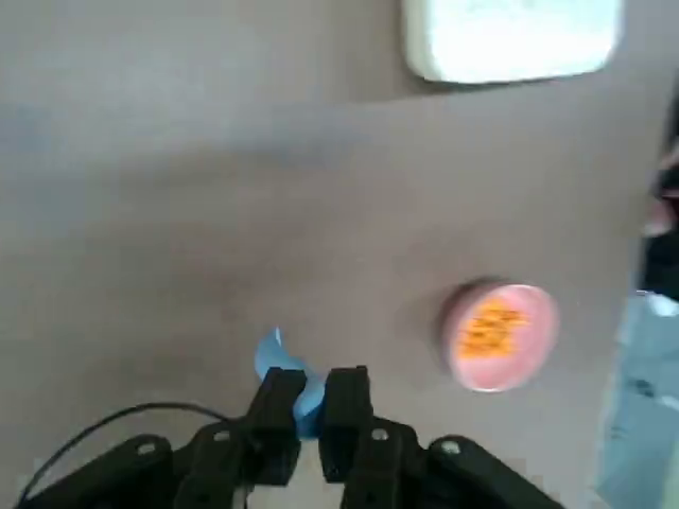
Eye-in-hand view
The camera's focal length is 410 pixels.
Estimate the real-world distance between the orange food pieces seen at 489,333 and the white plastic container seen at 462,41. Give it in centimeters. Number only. 32.5
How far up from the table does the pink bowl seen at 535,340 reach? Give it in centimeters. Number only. 6.3
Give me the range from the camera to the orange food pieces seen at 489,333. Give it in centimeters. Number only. 49.6
